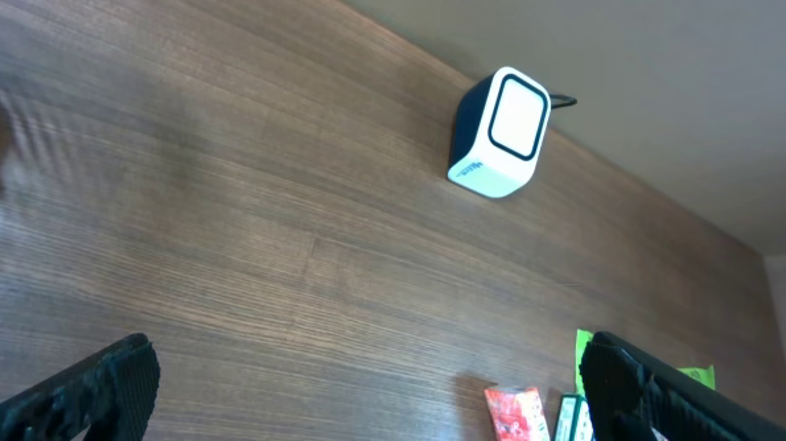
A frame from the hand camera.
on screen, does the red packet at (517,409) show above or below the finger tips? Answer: below
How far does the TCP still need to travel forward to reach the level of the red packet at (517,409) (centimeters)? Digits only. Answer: 20.4
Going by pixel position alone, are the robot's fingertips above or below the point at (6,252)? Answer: below
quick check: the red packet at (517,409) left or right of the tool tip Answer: right
